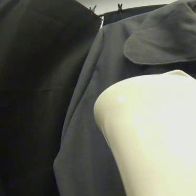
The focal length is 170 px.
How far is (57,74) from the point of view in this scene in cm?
85.1

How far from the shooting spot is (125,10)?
42.92 inches

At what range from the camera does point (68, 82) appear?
2.992ft

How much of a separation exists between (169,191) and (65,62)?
92.0cm

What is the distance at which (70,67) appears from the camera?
36.85 inches

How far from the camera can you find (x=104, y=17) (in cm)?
117.0

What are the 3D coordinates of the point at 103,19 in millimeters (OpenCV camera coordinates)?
(-45, -675, 1170)

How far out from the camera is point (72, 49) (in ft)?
3.120

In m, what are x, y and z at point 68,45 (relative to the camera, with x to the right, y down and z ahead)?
(-0.207, -0.344, 0.924)

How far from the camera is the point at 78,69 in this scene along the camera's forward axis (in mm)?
982

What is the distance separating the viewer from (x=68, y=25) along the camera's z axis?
3.006 feet

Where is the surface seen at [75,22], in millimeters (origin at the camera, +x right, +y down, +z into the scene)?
(-213, -543, 964)

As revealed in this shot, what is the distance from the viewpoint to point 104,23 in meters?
1.153
